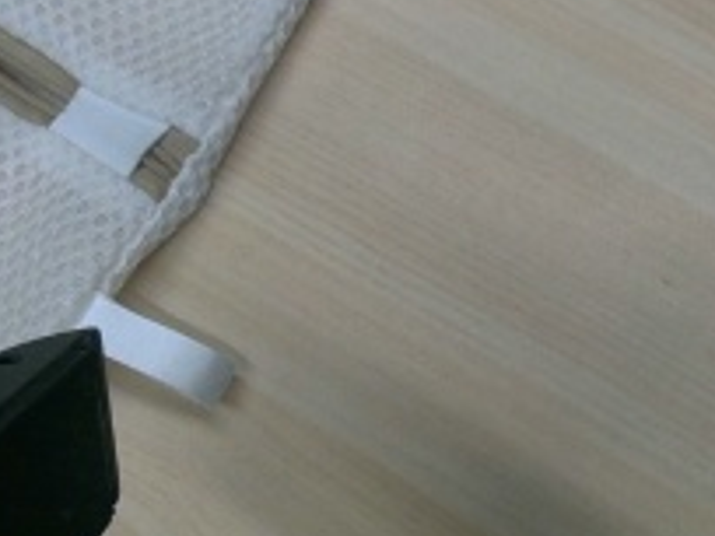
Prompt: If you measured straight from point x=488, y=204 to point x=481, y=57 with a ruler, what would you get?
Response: About 35 millimeters

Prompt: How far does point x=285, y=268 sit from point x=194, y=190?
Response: About 27 millimeters

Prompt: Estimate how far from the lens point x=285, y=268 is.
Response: About 164 millimeters

